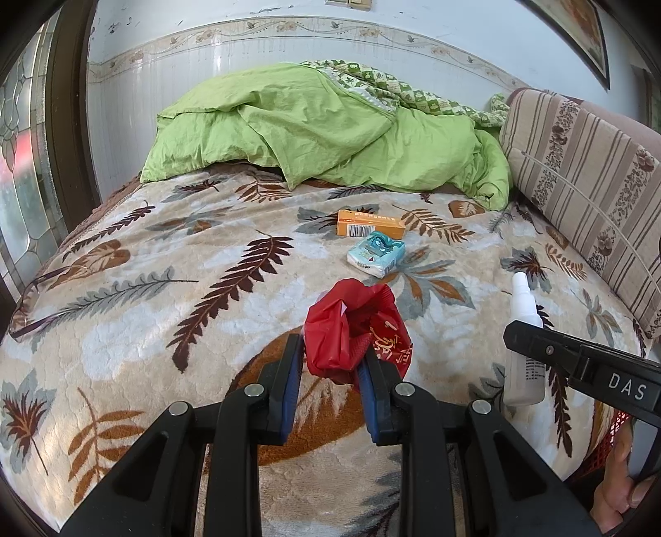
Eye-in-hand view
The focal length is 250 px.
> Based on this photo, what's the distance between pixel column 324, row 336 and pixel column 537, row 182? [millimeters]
805
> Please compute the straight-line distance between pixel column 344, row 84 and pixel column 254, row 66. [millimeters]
366
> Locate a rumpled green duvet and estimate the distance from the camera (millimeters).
column 322, row 124, 510 mm
